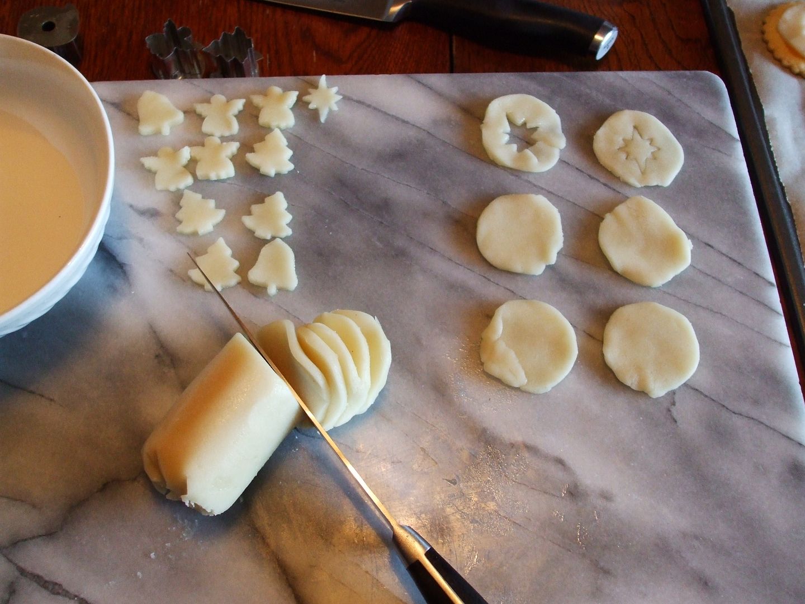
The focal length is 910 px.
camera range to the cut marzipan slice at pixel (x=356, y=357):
45 cm.
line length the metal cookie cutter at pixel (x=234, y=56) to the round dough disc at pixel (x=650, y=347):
30 cm.
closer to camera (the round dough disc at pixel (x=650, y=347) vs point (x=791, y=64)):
The round dough disc at pixel (x=650, y=347).
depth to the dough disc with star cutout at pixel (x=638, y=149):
54 cm.
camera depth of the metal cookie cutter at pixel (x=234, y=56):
56 cm.
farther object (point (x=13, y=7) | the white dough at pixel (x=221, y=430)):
Point (x=13, y=7).
